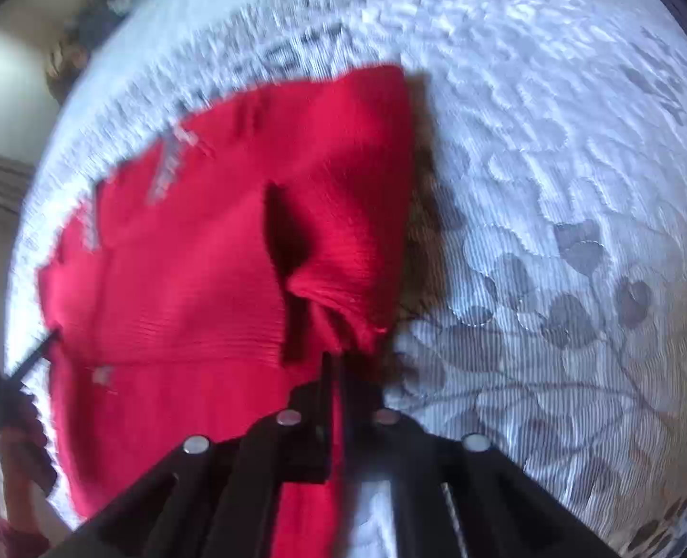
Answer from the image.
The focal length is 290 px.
what is distance of the spot at (467, 120) to the camera
The distance between the lens and the spot at (467, 120) is 12.3 centimeters.
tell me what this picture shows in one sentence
a black gripper is over a red knitted garment, partly folded, lying on a pale quilted bedspread with a leaf pattern.
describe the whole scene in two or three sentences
a red knitted garment lies partly folded on a pale blue-grey quilted bedspread printed with darker leaves and stems. a black gripper reaches in from the bottom with its fingertips at the fabric, and another dark tool is partly visible at the left edge. the background in the top left corner is blurry.
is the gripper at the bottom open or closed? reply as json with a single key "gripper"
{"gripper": "closed"}
